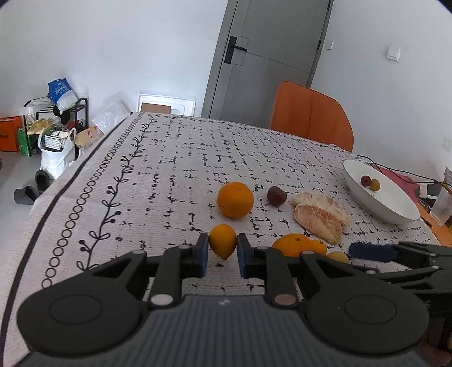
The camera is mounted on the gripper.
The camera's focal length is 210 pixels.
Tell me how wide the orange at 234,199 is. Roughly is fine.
Around 4 centimeters across.
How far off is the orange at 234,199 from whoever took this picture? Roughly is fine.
Approximately 21 centimeters.
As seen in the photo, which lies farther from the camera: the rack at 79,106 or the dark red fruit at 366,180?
the rack
